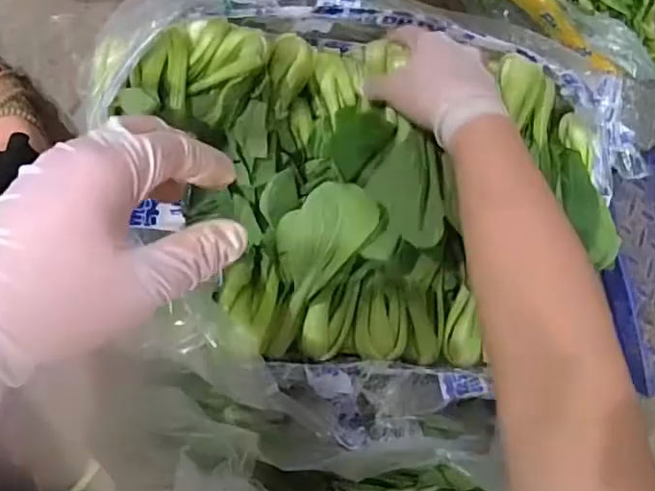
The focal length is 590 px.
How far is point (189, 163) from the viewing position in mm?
254

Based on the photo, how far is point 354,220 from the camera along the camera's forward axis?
1.689 ft

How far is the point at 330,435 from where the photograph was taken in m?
0.49

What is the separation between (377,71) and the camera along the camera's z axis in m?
0.52

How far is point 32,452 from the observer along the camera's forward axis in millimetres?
591

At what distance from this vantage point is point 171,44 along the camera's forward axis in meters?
0.47
